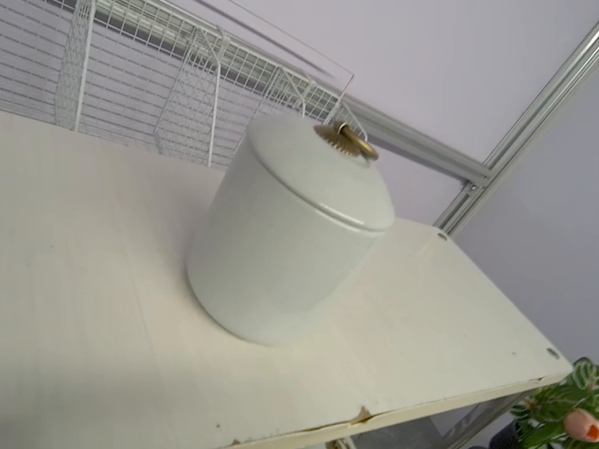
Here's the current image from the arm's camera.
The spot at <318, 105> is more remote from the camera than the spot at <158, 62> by 95 millimetres.
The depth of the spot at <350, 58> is 585 millimetres.
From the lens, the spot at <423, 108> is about 703 millimetres away.
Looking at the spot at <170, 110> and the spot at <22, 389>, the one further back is the spot at <170, 110>.
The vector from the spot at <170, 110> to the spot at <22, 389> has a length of 438 millimetres.
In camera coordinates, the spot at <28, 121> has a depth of 233 millimetres.
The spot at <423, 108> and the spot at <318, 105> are 217 millimetres apart.
